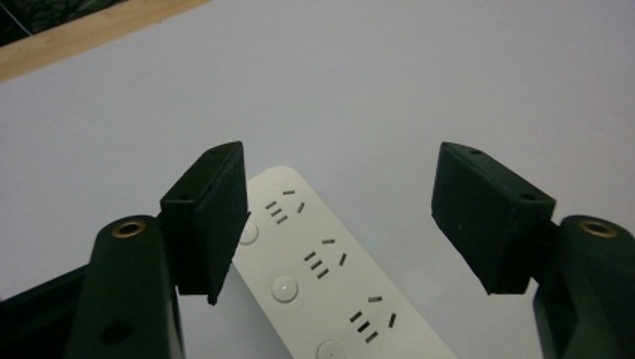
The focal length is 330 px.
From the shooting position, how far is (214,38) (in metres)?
0.35

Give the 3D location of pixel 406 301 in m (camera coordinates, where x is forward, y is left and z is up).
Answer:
(0.179, -0.049, -0.067)

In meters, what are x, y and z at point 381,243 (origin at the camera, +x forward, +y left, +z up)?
(0.229, -0.045, -0.045)

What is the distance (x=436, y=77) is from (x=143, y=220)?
0.30m

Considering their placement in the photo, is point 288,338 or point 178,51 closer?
point 288,338

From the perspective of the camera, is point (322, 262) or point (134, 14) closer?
point (322, 262)

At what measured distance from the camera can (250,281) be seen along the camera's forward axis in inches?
7.36

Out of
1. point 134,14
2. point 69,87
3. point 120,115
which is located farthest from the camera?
point 134,14

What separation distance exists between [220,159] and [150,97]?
25.7cm

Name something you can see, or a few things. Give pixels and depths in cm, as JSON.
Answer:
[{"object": "power strip", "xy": [322, 277], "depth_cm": 18.7}]

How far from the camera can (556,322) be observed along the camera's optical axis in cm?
6.8

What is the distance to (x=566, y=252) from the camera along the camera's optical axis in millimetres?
67

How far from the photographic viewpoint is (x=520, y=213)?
75mm

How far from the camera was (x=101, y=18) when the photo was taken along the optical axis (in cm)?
39.9

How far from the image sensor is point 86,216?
0.25m

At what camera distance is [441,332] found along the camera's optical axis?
199 millimetres

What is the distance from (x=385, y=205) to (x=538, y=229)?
0.17 meters

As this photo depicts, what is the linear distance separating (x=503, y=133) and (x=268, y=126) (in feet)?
0.65
